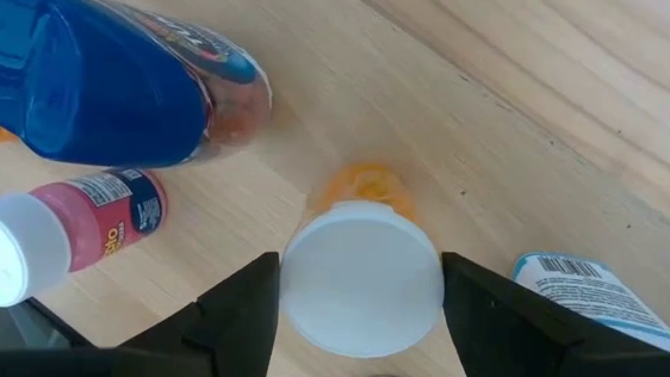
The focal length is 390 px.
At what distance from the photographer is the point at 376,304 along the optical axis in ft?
0.350

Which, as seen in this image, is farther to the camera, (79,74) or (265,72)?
(265,72)

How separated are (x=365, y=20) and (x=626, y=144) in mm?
232

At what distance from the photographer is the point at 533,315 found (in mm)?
69

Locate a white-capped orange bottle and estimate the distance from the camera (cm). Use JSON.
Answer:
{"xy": [360, 183], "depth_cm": 15.1}

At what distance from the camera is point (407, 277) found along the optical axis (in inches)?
4.13

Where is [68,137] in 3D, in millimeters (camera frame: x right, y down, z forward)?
(-65, -12, 93)

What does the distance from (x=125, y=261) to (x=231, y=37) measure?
0.138 metres

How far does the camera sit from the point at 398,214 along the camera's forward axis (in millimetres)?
110

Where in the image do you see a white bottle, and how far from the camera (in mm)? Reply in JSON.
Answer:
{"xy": [585, 290], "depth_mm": 129}

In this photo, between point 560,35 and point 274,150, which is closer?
point 274,150

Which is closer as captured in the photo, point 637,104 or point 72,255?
point 72,255

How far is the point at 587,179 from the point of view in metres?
0.153

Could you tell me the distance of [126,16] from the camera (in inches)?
3.98

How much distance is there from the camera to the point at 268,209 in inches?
7.32

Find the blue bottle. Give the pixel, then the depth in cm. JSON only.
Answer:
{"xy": [92, 80], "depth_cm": 8.9}

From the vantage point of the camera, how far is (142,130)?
0.101m

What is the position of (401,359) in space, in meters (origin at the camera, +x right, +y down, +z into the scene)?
(0.033, 0.085, 0.190)

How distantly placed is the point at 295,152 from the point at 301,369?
0.383 feet

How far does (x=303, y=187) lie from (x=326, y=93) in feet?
0.143
